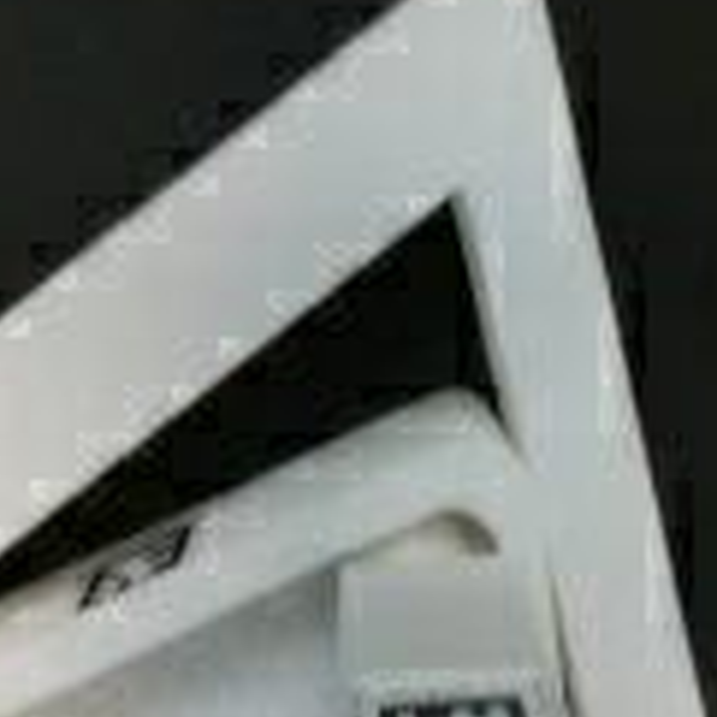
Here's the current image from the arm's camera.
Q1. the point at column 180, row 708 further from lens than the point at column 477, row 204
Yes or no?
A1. Yes.

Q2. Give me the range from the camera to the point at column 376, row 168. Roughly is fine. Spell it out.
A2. Seventeen centimetres.

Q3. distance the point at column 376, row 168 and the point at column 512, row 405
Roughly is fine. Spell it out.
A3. Three centimetres.

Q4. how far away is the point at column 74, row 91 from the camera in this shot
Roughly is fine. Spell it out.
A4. Nineteen centimetres.

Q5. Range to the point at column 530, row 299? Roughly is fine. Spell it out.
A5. Seventeen centimetres.

